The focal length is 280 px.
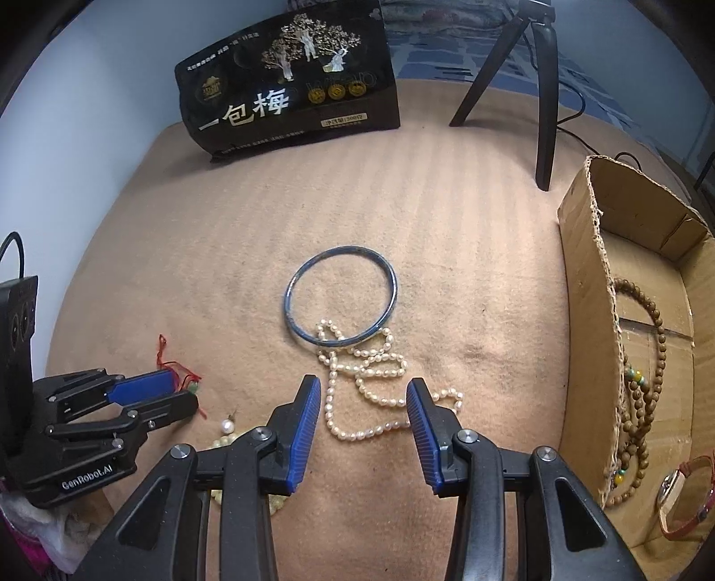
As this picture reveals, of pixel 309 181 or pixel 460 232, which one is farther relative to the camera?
pixel 309 181

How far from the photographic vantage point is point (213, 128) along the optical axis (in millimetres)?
225

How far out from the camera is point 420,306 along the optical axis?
0.521ft

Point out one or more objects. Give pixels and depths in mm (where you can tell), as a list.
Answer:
- tripod (544, 90)
- wooden bead strand (657, 322)
- black snack bag (291, 90): 202 mm
- red-strapped watch (683, 491)
- pearl necklace (380, 359)
- cardboard box (586, 313): 106 mm

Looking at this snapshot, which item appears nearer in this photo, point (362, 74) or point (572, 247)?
point (572, 247)

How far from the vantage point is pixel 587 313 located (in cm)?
10.3

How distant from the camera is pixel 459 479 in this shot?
2.45 inches

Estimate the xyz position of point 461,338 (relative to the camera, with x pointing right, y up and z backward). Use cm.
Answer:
(5.7, -1.6, -14.6)

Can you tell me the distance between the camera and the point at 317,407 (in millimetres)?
109

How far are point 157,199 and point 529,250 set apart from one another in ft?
1.420

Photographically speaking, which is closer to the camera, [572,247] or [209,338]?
[572,247]

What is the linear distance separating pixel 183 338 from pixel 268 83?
0.845 feet

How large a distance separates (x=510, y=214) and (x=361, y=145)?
15.5 centimetres

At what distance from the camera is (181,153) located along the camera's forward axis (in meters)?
0.327

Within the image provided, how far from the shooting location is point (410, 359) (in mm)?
147

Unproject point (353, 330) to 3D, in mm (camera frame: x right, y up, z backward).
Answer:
(-4, -11, -161)

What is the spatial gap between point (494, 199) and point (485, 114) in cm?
16.0

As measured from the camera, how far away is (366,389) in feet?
0.475
